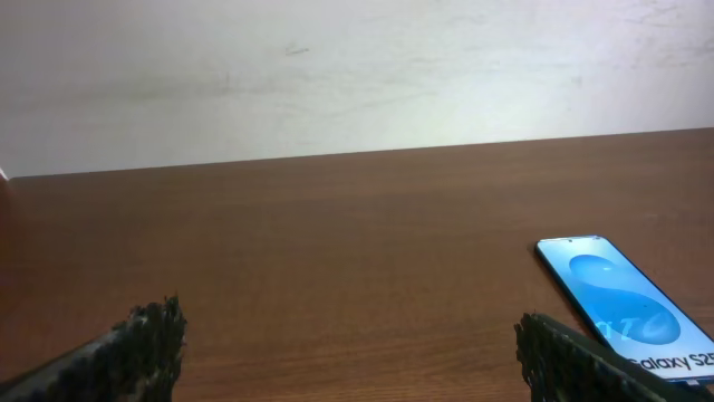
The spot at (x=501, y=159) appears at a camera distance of 22.7 in.
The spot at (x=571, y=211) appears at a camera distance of 17.3 in.
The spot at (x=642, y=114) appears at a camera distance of 24.4 in.
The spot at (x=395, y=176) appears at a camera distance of 21.3 in.
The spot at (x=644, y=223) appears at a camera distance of 16.1 in.
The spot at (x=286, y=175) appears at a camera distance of 22.2 in.
